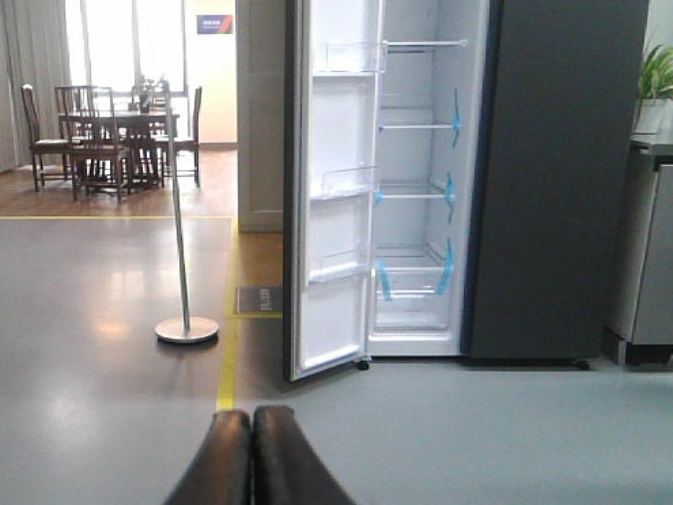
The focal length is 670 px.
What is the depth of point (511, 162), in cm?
222.2
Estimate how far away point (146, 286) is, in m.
3.54
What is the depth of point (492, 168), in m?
2.23
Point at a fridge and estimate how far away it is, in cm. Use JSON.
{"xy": [423, 117], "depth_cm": 267.8}
